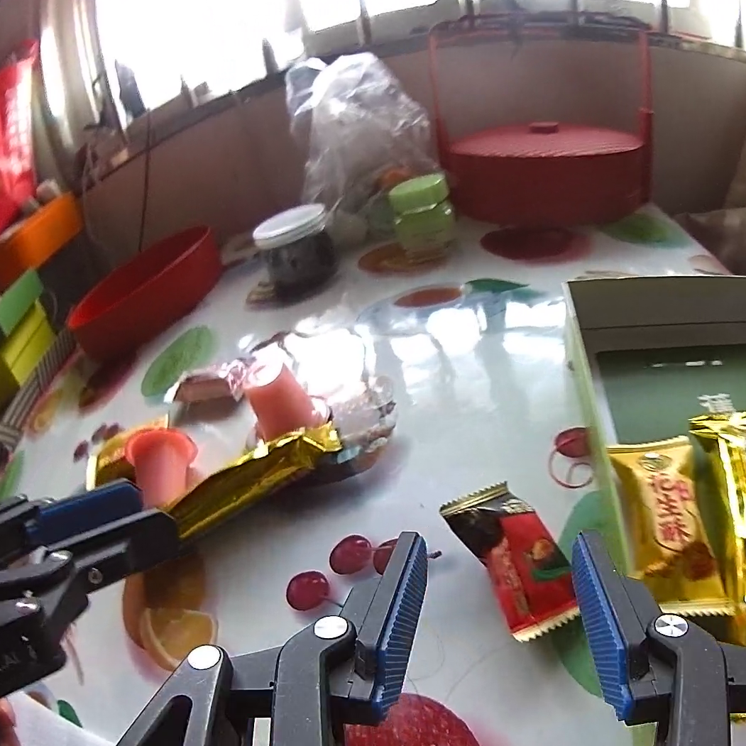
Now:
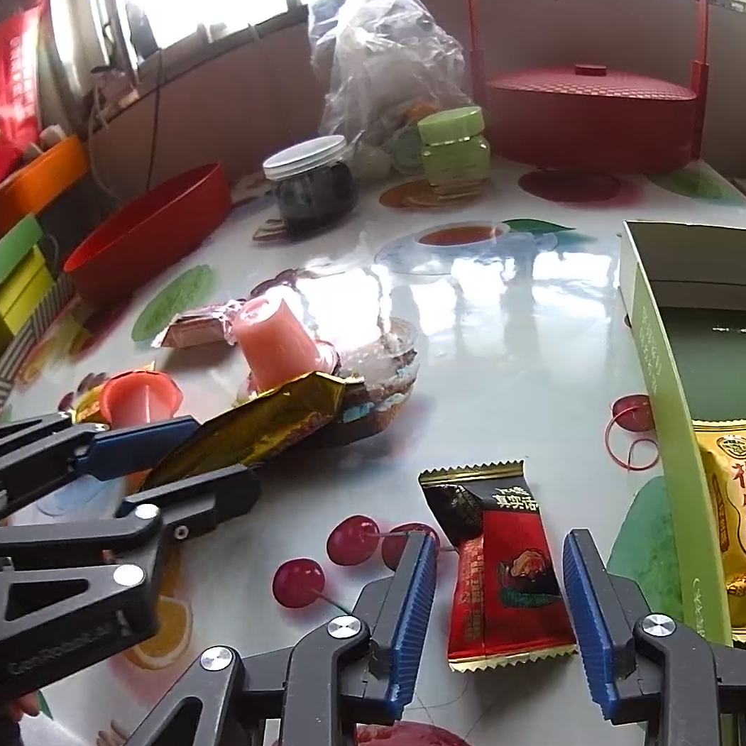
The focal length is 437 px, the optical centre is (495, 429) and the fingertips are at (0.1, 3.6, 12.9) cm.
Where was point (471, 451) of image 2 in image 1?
[448, 481]
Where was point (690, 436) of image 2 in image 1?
[604, 458]
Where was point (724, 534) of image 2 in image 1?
[642, 530]
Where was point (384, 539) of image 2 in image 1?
[375, 552]
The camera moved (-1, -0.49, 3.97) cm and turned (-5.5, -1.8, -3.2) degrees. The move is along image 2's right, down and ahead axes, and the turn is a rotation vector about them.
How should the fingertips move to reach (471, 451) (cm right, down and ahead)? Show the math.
In image 1: (448, 481)
Lens distortion: too large to triangulate
Depth by eye ≈ 15.7 cm
Right of the camera = (x − centre x) × depth / focal length = (471 − 495) × 15.7 / 437 = -0.9 cm
Down from the camera = (y − centre y) × depth / focal length = (451 − 429) × 15.7 / 437 = 0.8 cm
Offset = (right, down, depth) − fingertips = (-0.9, 0.8, 15.7) − (0.1, 3.6, 12.9) = (-1.0, -2.8, 2.8) cm
Would the fingertips close on that exact spot? no
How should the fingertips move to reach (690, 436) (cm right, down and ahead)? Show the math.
In image 1: (604, 458)
Lens distortion: too large to triangulate
Depth by eye ≈ 11.2 cm
Right of the camera ≈ 5.4 cm
Down from the camera ≈ 0.2 cm
Offset = (right, down, depth) − fingertips = (5.4, 0.2, 11.2) − (0.1, 3.6, 12.9) = (5.3, -3.4, -1.7) cm
Would the fingertips close on that exact spot? no
